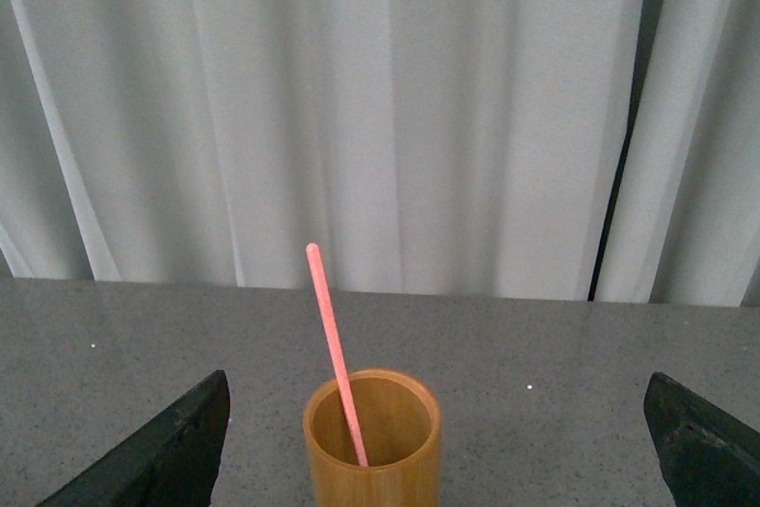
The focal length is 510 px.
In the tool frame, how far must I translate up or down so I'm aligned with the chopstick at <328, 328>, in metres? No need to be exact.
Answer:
0.11 metres down
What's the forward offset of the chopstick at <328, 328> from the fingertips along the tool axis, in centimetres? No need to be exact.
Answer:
17 centimetres
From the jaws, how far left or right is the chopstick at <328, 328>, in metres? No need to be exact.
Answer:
0.04 metres to the left
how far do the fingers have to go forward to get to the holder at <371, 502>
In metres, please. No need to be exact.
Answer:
0.09 metres
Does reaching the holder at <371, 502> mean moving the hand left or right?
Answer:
left
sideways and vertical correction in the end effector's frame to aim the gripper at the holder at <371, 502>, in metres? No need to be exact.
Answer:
0.02 metres to the left / 0.17 metres down
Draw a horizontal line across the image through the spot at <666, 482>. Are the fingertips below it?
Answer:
no
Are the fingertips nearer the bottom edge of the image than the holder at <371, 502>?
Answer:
no
